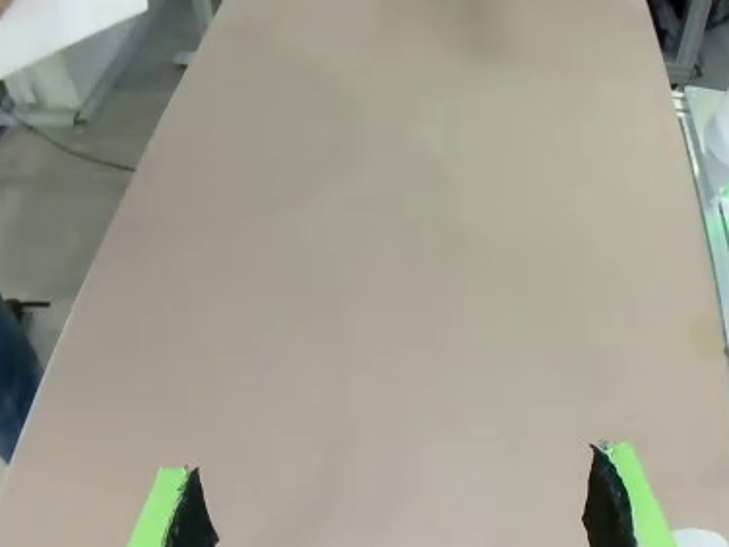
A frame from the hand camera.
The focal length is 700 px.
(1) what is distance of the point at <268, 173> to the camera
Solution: I'd estimate 72.6 cm.
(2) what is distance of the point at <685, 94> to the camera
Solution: I'd estimate 99.8 cm.
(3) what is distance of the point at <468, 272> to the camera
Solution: I'd estimate 64.2 cm.
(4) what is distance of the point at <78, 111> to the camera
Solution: I'd estimate 220.4 cm.
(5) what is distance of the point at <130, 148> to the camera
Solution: I'd estimate 210.8 cm.
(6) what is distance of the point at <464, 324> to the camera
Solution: I'd estimate 60.8 cm.
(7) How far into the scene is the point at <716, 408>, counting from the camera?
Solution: I'd say 54.8 cm.
